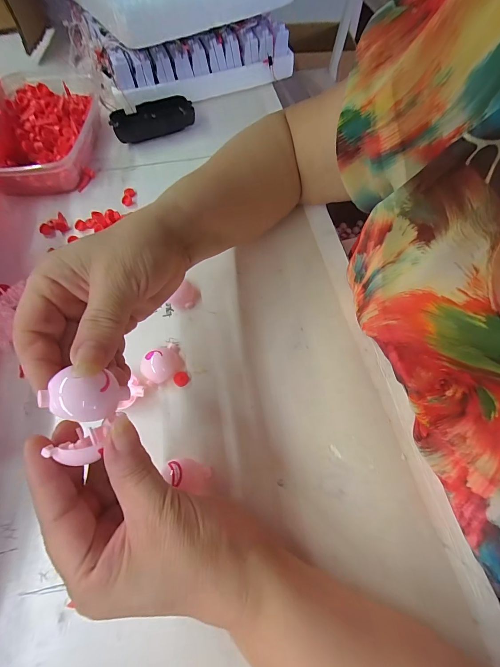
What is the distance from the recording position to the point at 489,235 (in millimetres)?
180

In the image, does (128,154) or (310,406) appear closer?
(310,406)

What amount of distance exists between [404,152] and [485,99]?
0.166ft

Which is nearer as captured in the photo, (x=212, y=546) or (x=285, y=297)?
(x=212, y=546)

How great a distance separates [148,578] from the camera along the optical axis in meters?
0.137

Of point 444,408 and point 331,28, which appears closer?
point 444,408

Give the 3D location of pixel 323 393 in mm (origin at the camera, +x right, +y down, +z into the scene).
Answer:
(63, 51, 257)

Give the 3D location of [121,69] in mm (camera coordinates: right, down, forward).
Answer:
(-168, -345, 394)

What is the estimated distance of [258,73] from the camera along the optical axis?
46.0 centimetres

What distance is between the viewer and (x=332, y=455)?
233 mm

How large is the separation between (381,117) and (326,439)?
0.236 meters

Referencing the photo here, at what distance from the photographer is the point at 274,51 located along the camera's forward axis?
1.466 ft

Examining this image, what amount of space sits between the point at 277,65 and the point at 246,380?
493 mm

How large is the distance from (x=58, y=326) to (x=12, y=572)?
0.180 metres

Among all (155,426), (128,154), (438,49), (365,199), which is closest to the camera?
(438,49)

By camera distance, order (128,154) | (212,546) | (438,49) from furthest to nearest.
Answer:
(128,154) > (438,49) > (212,546)

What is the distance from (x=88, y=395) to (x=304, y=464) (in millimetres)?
163

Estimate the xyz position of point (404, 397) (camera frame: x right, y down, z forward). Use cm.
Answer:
(13.0, 5.4, 25.4)

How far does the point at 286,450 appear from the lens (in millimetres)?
239

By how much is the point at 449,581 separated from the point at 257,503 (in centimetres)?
13.3

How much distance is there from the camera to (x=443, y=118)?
185 millimetres

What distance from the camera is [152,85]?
1.380 feet

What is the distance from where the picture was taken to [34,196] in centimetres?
36.6
